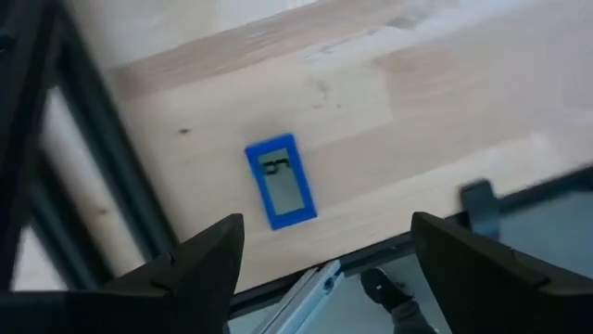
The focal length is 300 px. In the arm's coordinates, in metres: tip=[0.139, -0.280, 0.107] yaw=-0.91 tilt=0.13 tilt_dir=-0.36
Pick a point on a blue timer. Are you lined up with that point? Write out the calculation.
Blue timer: pixel (272, 154)
Going straight down, the gripper lands at: (298, 156)
Error right in the image ≈ -0.017 m
Error up in the image ≈ 0.002 m
Image right, in the arm's axes = (cos(yaw), sin(yaw)) = (cos(-0.91), sin(-0.91)) = (0.614, -0.790)
Image up, in the arm's axes = (-sin(yaw), cos(yaw)) = (0.790, 0.614)
Move = error right × image right + error up × image up = -0.017 × (0.614, -0.790) + 0.002 × (0.790, 0.614) = (-0.009, 0.015) m
Target = tip + move = (0.139, -0.280) + (-0.009, 0.015) = (0.130, -0.265) m
Length of the move = √((-0.009)² + 0.015²) = 0.017 m
Lined up (within 0.02 m)? 0.017 < 0.02, so yes
